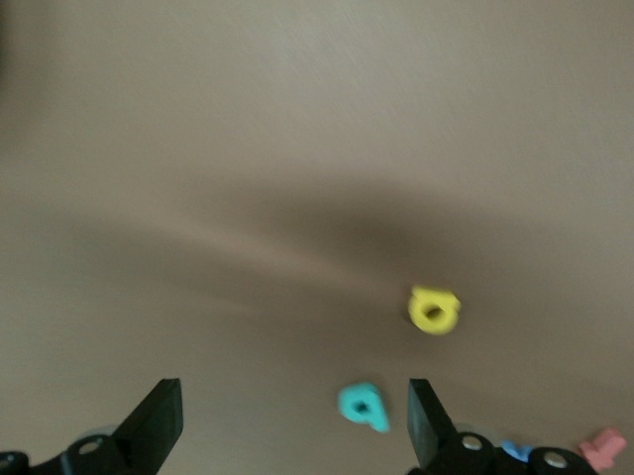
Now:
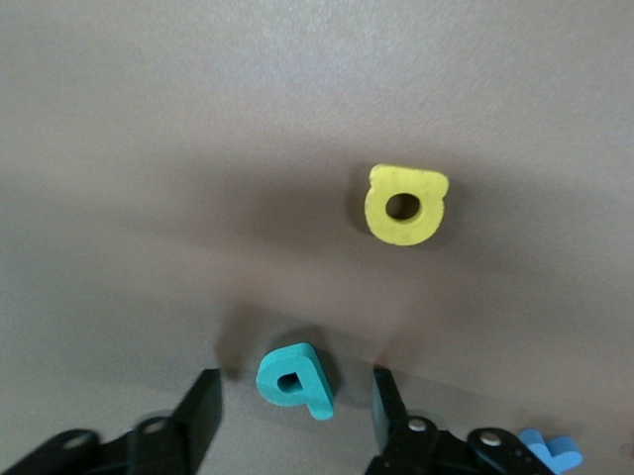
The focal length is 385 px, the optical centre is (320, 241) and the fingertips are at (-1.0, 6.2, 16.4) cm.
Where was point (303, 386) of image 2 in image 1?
[369, 410]
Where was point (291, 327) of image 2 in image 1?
[362, 374]
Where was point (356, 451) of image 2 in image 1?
[401, 455]
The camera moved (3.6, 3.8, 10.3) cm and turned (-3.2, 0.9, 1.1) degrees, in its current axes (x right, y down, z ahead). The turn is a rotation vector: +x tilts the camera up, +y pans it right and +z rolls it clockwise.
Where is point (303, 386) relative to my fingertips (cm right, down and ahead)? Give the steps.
In image 1: (369, 410)
Lens distortion: small
Without the rotation = (369, 410) rotated by (3.2, -0.9, -1.1) degrees = (365, 384)
Parallax in x = 365 − 303 = 62 px
Pixels from centre = 365 − 320 = 45 px
Depth = (focal length × move right − pixels from centre × move ahead) / parallax = (385 × 3.6 − 45 × 10.3) / 62 = (1386 − 463.5) / 62 = 922.5 / 62 = 14.9 cm
Right of the camera = (x − centre x) × depth / focal length = (303 − 320) × 14.9 / 385 = -0.7 cm
Down from the camera = (y − centre y) × depth / focal length = (386 − 241) × 14.9 / 385 = 5.6 cm
Offset = (right, down, depth) − fingertips = (-0.7, 5.6, 14.9) − (-1.0, 6.2, 16.4) = (0.3, -0.6, -1.5) cm
Between the fingers? yes
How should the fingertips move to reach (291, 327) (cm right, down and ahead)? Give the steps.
In image 1: (362, 374)
Lens distortion: small
Without the rotation = (362, 374) rotated by (3.2, -0.9, -1.1) degrees = (358, 349)
Parallax in x = 358 − 291 = 67 px
Pixels from centre = 358 − 320 = 38 px
Depth = (focal length × move right − pixels from centre × move ahead) / parallax = (385 × 3.6 − 38 × 10.3) / 67 = (1386 − 391.4) / 67 = 994.6 / 67 = 14.8 cm
Right of the camera = (x − centre x) × depth / focal length = (291 − 320) × 14.8 / 385 = -1.1 cm
Down from the camera = (y − centre y) × depth / focal length = (327 − 241) × 14.8 / 385 = 3.3 cm
Offset = (right, down, depth) − fingertips = (-1.1, 3.3, 14.8) − (-1.0, 6.2, 16.4) = (-0.1, -2.9, -1.6) cm
Between the fingers? no
